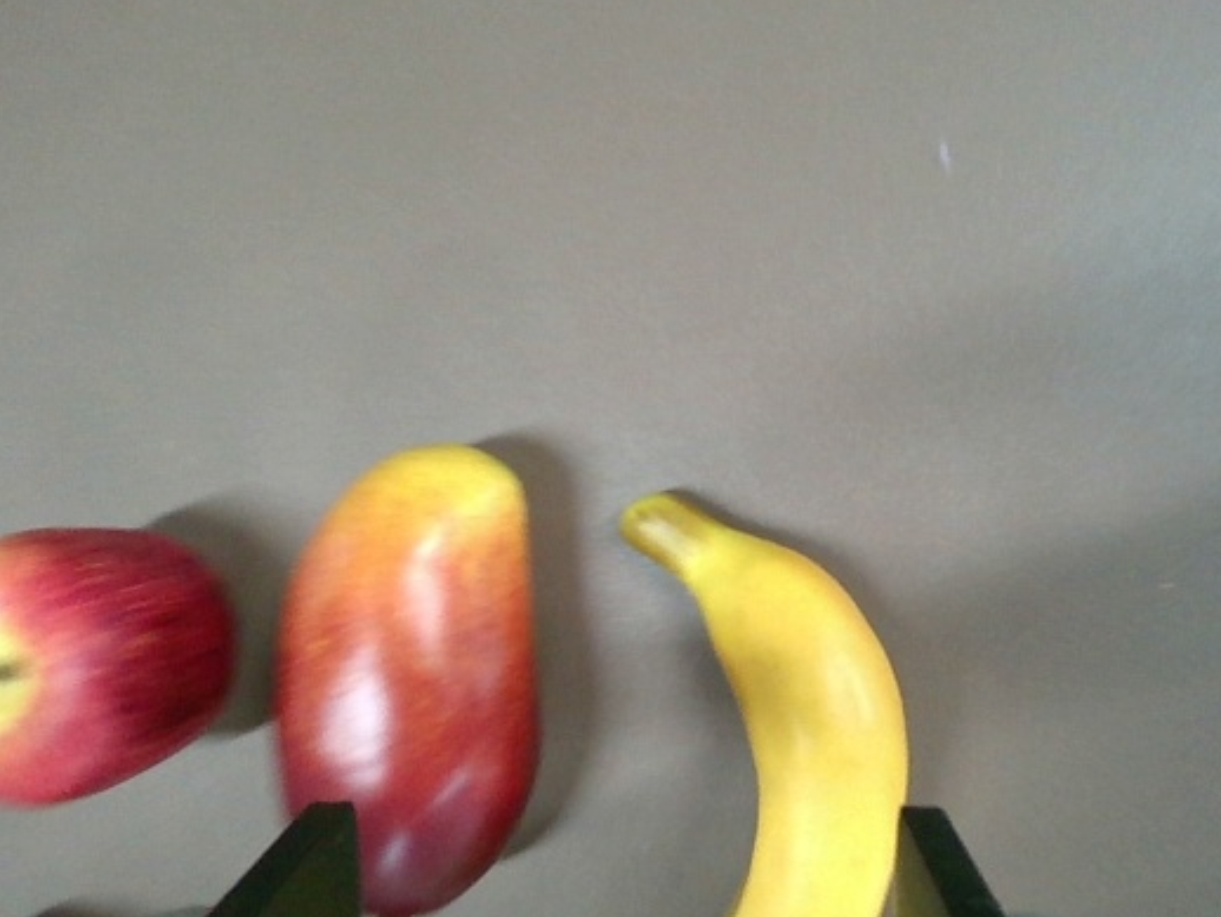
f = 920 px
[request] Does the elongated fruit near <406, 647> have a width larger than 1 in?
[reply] yep
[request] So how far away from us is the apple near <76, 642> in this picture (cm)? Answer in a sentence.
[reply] From the lens, the apple near <76, 642> is about 21.4 cm away.
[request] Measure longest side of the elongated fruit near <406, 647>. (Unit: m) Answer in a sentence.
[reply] The longest side of the elongated fruit near <406, 647> is approximately 0.110 m.
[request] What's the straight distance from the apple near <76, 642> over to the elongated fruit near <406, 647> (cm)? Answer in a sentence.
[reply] The vector from the apple near <76, 642> to the elongated fruit near <406, 647> has a length of 8.1 cm.
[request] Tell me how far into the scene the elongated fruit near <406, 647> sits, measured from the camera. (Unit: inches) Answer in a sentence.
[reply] The range from the camera to the elongated fruit near <406, 647> is 8.2 in.
